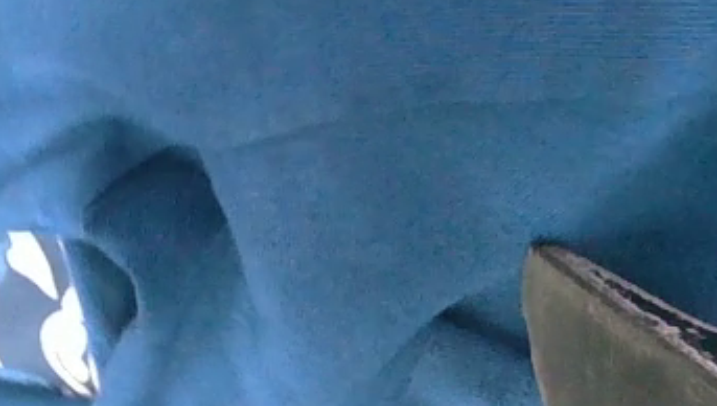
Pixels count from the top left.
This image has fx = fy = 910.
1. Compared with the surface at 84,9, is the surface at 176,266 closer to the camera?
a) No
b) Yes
a
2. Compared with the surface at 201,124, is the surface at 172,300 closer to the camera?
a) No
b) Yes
a
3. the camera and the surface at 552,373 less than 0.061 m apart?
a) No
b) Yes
a
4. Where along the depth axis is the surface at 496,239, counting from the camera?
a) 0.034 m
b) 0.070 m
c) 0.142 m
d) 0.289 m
c
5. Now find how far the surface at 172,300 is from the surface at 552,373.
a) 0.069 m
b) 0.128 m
a
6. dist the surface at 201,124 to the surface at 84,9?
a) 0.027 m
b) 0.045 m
a
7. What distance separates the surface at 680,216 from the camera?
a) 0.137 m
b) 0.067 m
a
